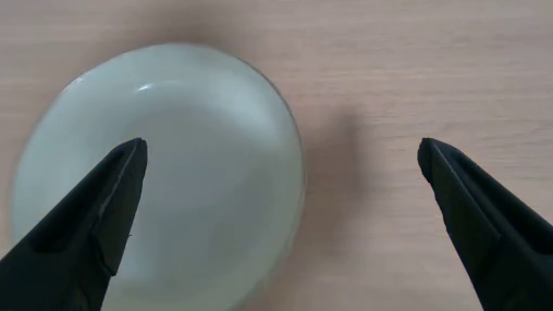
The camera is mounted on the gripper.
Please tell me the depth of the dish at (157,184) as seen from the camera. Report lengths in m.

0.185 m

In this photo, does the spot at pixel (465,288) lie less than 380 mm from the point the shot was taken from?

Yep

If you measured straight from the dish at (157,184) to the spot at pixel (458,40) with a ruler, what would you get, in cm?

17.6 cm

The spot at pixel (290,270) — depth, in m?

0.167 m

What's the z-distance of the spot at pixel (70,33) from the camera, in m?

0.230 m

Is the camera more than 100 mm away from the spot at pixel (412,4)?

Yep

